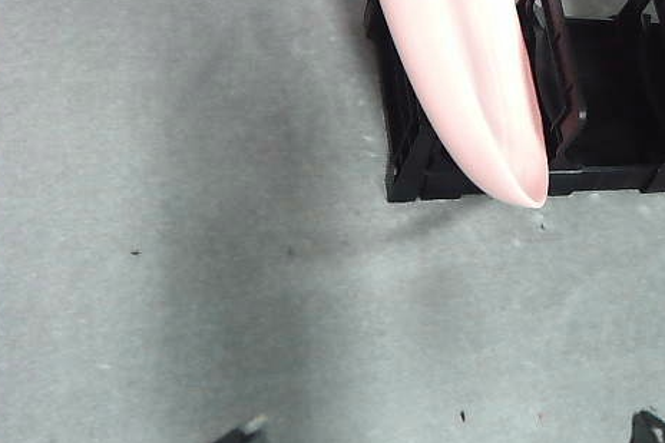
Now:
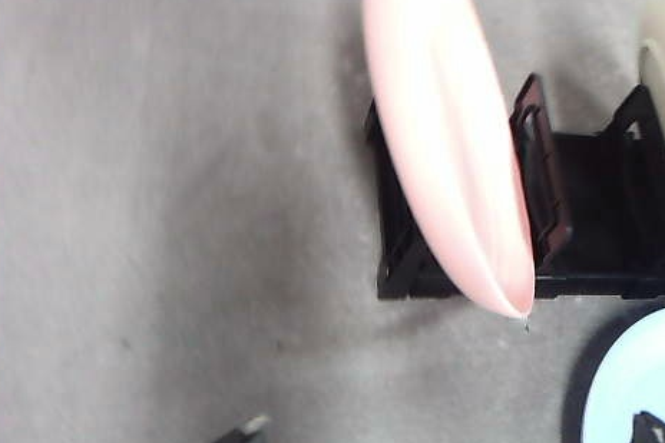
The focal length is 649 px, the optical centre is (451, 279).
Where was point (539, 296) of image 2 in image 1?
[553, 192]
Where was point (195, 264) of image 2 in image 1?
[198, 170]
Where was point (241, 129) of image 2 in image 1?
[235, 28]
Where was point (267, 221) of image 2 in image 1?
[269, 124]
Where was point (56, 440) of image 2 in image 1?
[74, 349]
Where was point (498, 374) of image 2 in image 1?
[514, 273]
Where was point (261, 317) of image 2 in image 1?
[270, 222]
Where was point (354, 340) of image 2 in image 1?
[366, 243]
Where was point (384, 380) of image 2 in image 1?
[399, 282]
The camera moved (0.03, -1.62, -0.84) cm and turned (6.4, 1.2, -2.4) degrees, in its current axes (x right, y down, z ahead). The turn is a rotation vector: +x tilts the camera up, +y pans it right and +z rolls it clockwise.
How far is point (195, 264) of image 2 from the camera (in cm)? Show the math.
Match in image 1: (198, 170)
Lens distortion: small
Without the rotation = (198, 170) rotated by (-6.4, -1.2, 2.4) degrees = (189, 232)
Shift in y = 232 − 264 = -32 px
Pixels from centre = 232 − 279 = -47 px
Depth = (focal length × move down − pixels from centre × move ahead) / shift = (649 × (-1.62) − (-47) × (-0.84)) / (-32) = (-1051.38 − 39.48) / (-32) = -1090.86 / (-32) = 34.1 cm
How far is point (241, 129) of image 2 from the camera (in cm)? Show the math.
Match in image 1: (235, 28)
Lens distortion: small
Without the rotation = (235, 28) rotated by (-6.4, -1.2, 2.4) degrees = (237, 98)
Shift in y = 98 − 129 = -31 px
Pixels from centre = 98 − 279 = -181 px
Depth = (focal length × move down − pixels from centre × move ahead) / shift = (649 × (-1.62) − (-181) × (-0.84)) / (-31) = (-1051.38 − 152.04) / (-31) = -1203.42 / (-31) = 38.8 cm
